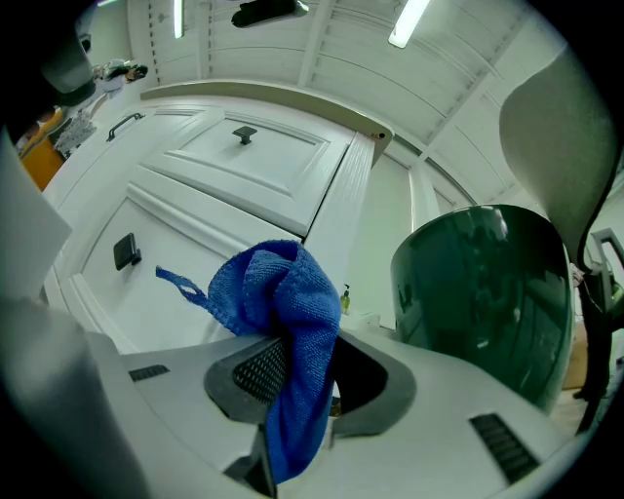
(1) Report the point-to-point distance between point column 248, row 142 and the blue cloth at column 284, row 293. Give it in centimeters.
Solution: 24.2
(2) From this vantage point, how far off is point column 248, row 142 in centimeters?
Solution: 19.0
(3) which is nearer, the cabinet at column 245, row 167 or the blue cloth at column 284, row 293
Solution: blue cloth
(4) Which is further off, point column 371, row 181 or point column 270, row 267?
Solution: point column 371, row 181
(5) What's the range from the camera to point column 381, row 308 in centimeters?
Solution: 89.9
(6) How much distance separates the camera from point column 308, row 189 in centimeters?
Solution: 17.3
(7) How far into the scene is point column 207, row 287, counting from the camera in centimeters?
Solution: 11.1
